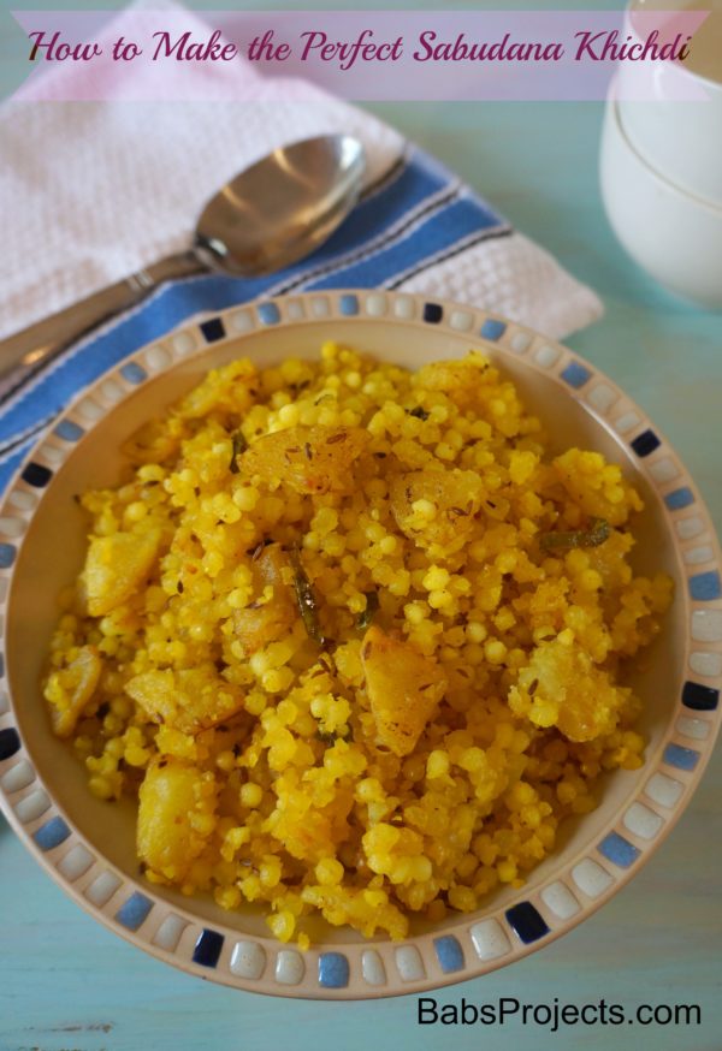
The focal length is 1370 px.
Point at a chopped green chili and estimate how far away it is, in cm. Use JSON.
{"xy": [306, 599], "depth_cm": 30.9}
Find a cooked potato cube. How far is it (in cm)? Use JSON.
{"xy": [400, 689], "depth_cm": 29.3}
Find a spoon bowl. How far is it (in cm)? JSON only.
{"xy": [280, 206], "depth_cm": 42.8}
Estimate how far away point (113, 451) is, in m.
0.350
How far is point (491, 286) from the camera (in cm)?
41.1
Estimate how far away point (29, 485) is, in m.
0.337
